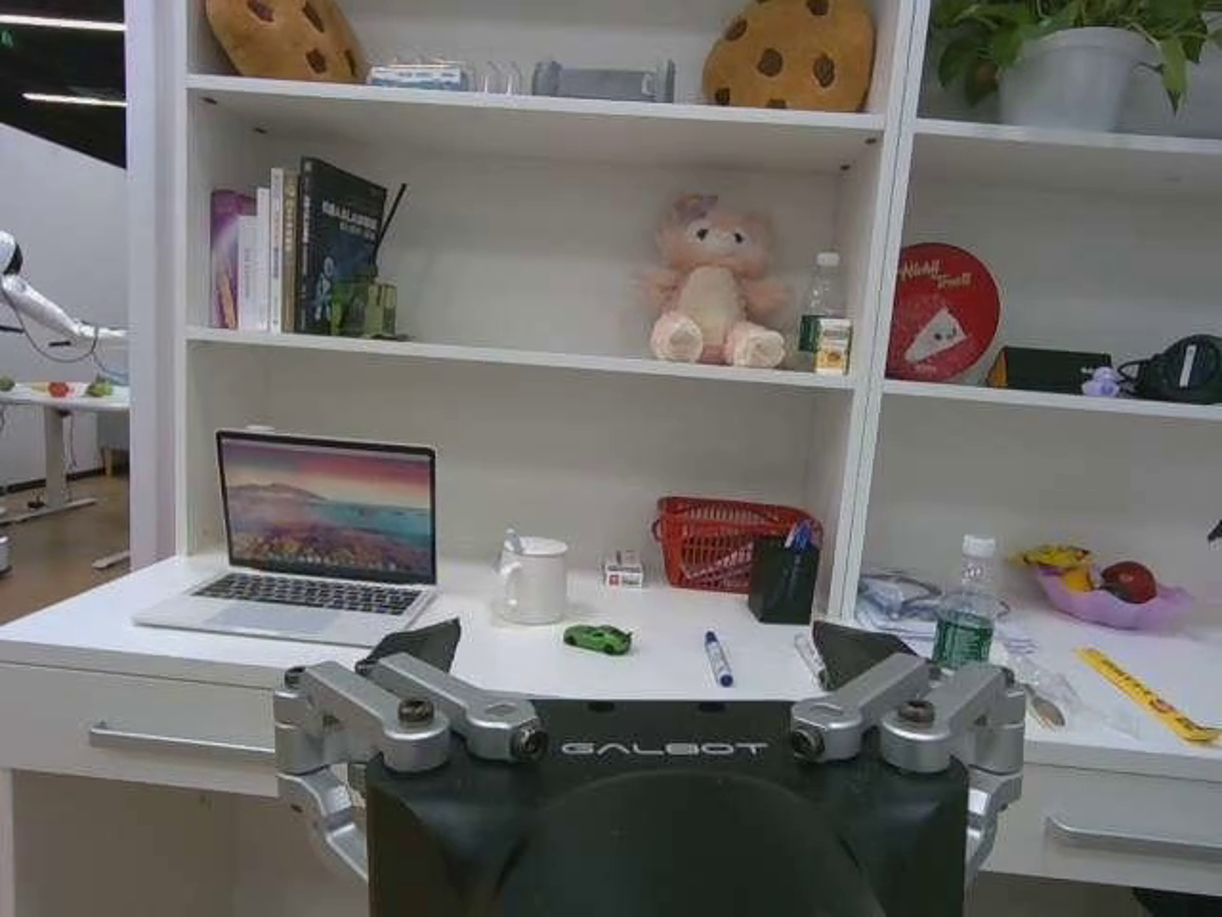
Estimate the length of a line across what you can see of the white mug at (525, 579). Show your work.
Physical size: about 8.4 cm
Edges: (501, 579), (566, 581)
Apparent size = sqrt((566 - 501)^2 + (581 - 579)^2) = 65 px
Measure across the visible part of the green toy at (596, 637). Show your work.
Physical size: about 8.5 cm
Edges: (564, 631), (631, 644)
Apparent size = sqrt((631 - 564)^2 + (644 - 631)^2) = 68 px
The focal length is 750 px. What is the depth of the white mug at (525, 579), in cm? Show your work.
Distance from the camera = focal length * physical size / apparent size = 750 * 8.4 / 65 = 96.9 cm
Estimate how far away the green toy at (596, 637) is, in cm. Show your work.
Distance from the camera = focal length * physical size / apparent size = 750 * 8.5 / 68 = 93.8 cm
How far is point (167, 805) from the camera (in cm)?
105.9
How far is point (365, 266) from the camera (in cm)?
117.1
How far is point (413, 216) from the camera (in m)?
1.272
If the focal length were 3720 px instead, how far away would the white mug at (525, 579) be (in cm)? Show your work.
Distance from the camera = focal length * physical size / apparent size = 3720 * 8.4 / 65 = 480.7 cm
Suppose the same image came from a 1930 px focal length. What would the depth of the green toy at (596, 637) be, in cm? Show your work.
Distance from the camera = focal length * physical size / apparent size = 1930 * 8.5 / 68 = 241.2 cm
